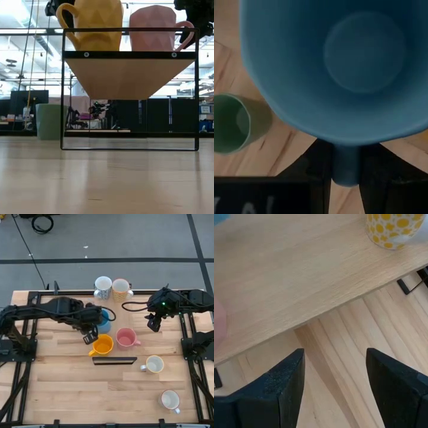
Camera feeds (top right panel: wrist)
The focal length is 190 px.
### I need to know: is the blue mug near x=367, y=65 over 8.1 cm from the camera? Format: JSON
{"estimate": true}

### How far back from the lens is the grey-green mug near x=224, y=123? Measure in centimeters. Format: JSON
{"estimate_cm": 33.4}

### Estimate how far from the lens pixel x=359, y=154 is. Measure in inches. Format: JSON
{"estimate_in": 3.4}

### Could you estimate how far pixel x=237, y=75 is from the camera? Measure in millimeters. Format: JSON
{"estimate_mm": 377}

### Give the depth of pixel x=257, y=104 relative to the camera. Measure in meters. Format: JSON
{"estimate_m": 0.327}

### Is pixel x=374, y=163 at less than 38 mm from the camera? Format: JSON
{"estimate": false}

